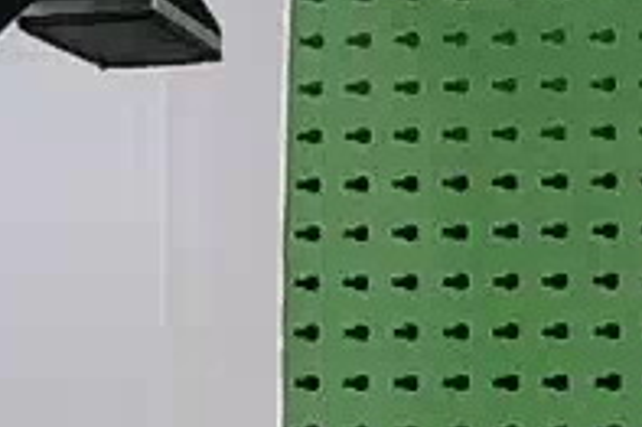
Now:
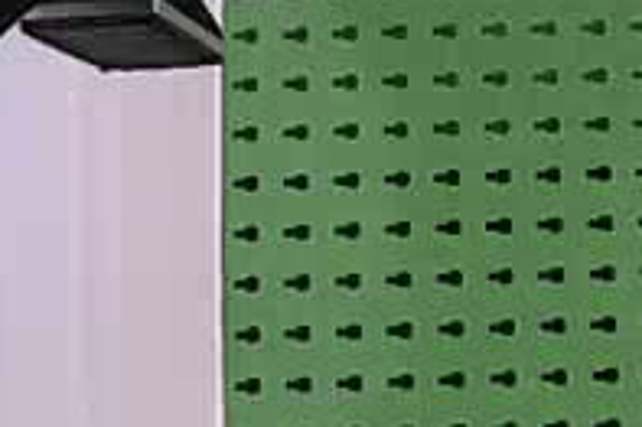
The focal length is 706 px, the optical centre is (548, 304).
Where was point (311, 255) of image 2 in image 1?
[369, 256]
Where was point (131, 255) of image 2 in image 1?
[201, 253]
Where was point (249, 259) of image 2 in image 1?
[310, 258]
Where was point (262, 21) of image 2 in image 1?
[327, 27]
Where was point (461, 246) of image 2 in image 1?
[517, 250]
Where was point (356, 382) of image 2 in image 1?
[412, 382]
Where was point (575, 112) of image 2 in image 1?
[631, 119]
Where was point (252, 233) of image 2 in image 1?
[313, 233]
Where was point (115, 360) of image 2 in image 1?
[184, 354]
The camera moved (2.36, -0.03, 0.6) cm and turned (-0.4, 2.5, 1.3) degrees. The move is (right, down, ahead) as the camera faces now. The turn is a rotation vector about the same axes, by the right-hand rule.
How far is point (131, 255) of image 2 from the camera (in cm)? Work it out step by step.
In image 1: (201, 253)
Lens distortion: small
Without the rotation = (201, 253) rotated by (0.4, -2.5, -1.3) degrees = (161, 255)
Shift in x = 161 - 131 = 30 px
Pixels from centre = 161 - 548 = -387 px
Depth = (focal length * move right - pixels from centre * move ahead) / shift = (706 * 2.36 - (-387) * 0.6) / 30 = (1666.16 - (-232.2)) / 30 = 1898.36 / 30 = 63.3 cm
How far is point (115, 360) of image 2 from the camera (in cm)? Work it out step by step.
In image 1: (184, 354)
Lens distortion: small
Without the rotation = (184, 354) rotated by (0.4, -2.5, -1.3) degrees = (146, 359)
Shift in x = 146 - 115 = 31 px
Pixels from centre = 146 - 548 = -402 px
Depth = (focal length * move right - pixels from centre * move ahead) / shift = (706 * 2.36 - (-402) * 0.6) / 31 = (1666.16 - (-241.2)) / 31 = 1907.36 / 31 = 61.5 cm
